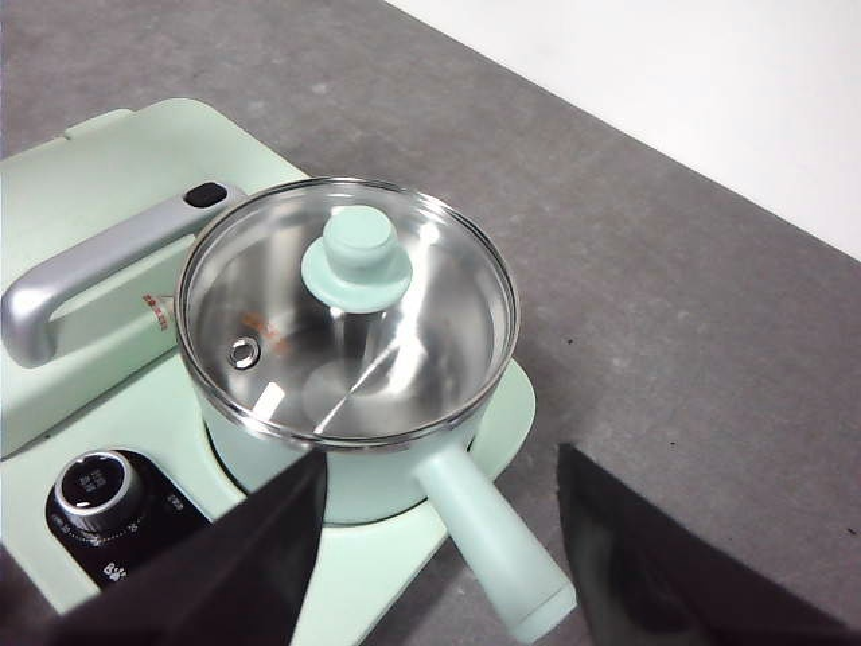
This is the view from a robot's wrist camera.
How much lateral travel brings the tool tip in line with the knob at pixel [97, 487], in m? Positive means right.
-0.158
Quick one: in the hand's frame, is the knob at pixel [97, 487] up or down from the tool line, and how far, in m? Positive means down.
0.101
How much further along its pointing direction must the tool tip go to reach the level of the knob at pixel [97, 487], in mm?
129
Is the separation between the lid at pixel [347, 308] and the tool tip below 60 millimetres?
no
